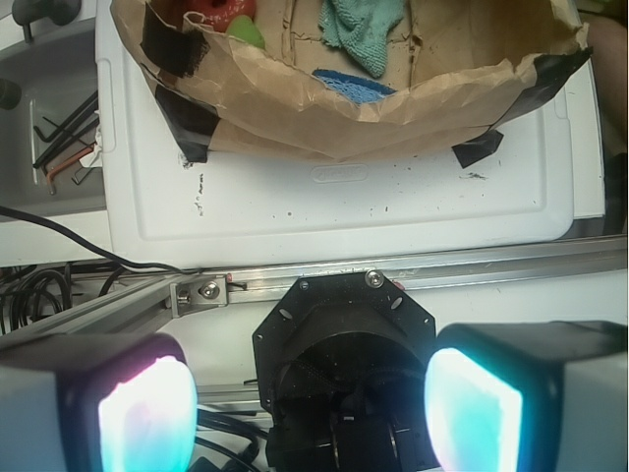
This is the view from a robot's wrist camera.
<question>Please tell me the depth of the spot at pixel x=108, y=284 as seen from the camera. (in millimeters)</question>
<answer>Roughly 288 millimeters from the viewpoint.</answer>
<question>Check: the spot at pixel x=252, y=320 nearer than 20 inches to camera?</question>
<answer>Yes.</answer>
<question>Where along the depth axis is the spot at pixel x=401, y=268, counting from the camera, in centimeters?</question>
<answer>Its depth is about 27 centimeters.</answer>
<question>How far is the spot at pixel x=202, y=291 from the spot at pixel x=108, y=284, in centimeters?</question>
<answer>Around 9 centimeters.</answer>
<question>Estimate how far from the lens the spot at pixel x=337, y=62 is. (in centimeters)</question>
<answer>Around 27 centimeters.</answer>
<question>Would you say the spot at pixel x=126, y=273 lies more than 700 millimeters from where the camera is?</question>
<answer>No.</answer>
